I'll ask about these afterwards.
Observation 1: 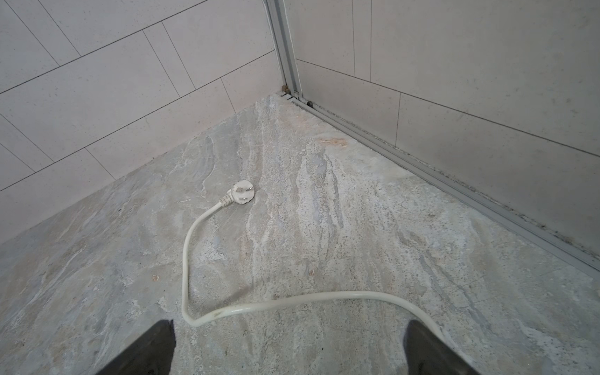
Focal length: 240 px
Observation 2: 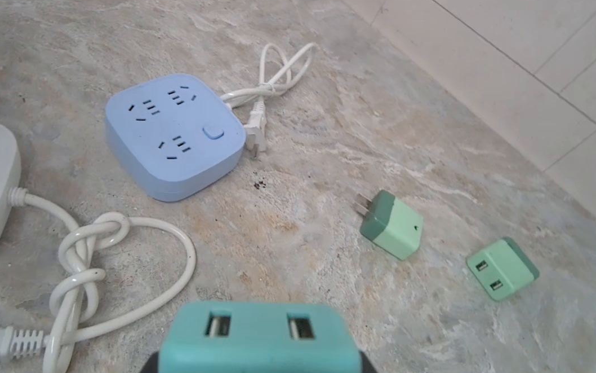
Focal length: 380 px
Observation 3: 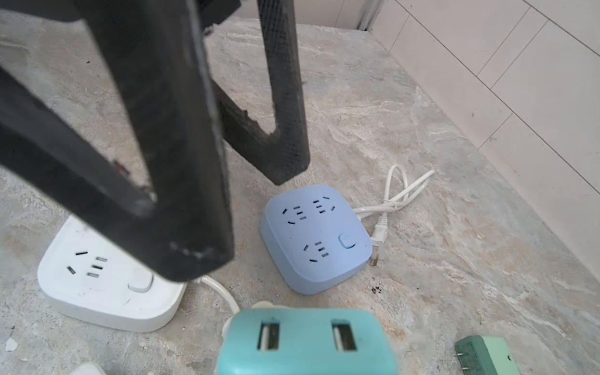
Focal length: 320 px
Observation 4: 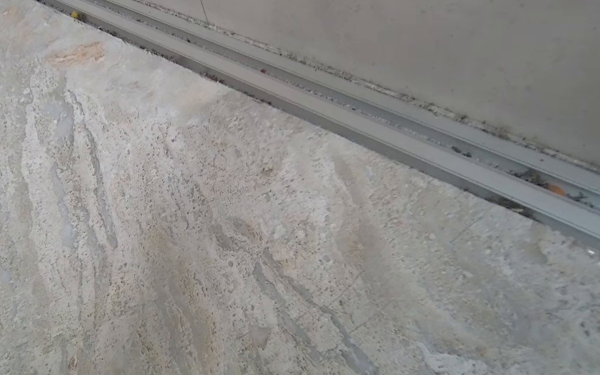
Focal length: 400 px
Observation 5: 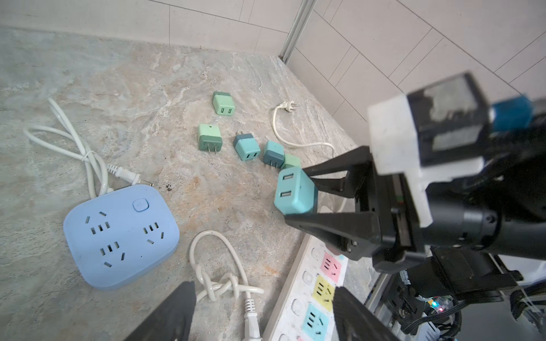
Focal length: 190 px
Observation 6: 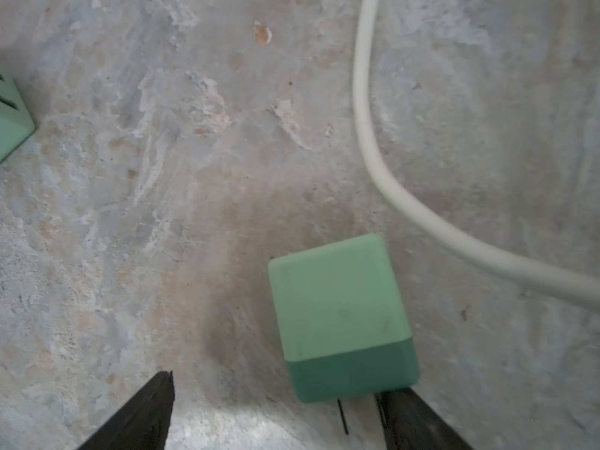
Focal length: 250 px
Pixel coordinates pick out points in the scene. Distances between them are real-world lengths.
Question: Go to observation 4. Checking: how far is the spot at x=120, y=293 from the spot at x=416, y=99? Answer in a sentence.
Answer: The straight-line distance between the spot at x=120, y=293 and the spot at x=416, y=99 is 0.212 m.

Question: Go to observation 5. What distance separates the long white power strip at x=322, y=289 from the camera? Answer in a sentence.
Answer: The image puts the long white power strip at x=322, y=289 at a depth of 0.283 m.

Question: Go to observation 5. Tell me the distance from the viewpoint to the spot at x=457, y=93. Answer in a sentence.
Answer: Measured from the camera, the spot at x=457, y=93 is 0.087 m away.

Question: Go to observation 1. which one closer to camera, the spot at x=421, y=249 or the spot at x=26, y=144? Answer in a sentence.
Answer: The nearer to the camera, of the spot at x=421, y=249 and the spot at x=26, y=144, is the spot at x=421, y=249.

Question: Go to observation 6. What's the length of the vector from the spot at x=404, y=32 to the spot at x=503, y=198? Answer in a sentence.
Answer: The Euclidean distance from the spot at x=404, y=32 to the spot at x=503, y=198 measures 0.075 m.

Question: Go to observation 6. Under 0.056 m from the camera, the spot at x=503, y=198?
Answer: No.

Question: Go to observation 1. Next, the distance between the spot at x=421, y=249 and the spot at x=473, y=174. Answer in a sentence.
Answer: A string stretched from the spot at x=421, y=249 to the spot at x=473, y=174 would measure 0.148 m.

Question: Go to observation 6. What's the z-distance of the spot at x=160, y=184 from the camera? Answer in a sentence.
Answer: The distance from the camera to the spot at x=160, y=184 is 0.117 m.

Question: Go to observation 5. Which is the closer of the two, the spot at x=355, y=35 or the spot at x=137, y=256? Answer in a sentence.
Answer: Between the spot at x=137, y=256 and the spot at x=355, y=35, the nearer to the camera turns out to be the spot at x=137, y=256.

